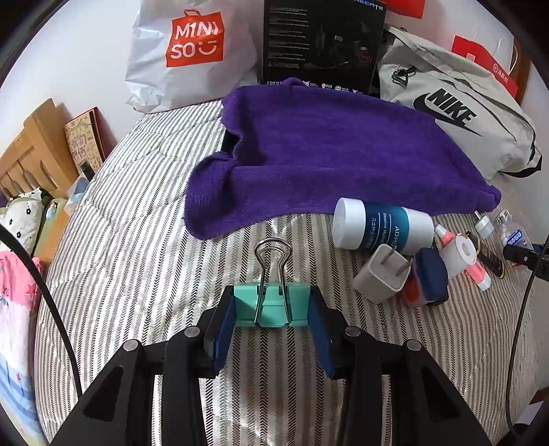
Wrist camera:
estimated depth of pixel <242, 378> (millimetres): 103
distance from camera to pixel <433, 275> (millimetres): 102
pixel <230, 141> depth estimate (millimetres): 163
